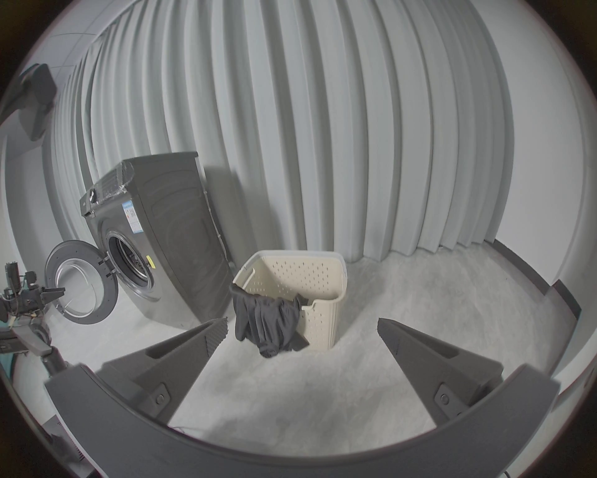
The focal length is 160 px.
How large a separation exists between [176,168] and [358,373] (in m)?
1.09

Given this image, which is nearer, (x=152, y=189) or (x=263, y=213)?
(x=152, y=189)

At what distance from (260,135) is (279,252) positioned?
2.159ft

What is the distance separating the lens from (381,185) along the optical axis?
83.9 cm

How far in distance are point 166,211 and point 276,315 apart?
1.773 feet

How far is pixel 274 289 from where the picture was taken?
779mm

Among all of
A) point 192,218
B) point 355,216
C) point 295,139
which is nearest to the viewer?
point 192,218

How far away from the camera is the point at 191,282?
59.7cm

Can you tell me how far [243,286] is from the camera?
0.59 meters

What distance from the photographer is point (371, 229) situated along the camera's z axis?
38.88 inches

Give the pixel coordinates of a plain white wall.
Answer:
(541, 186)

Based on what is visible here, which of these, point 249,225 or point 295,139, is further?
point 249,225

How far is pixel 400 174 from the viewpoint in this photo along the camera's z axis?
824 millimetres

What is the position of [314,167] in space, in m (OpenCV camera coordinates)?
(0.080, -0.369, 0.799)

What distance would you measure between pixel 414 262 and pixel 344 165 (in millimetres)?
832

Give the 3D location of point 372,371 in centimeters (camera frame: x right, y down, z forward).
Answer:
(28.2, 51.1, 47.6)

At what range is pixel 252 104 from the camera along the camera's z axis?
0.71 meters

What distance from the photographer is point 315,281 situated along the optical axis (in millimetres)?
706
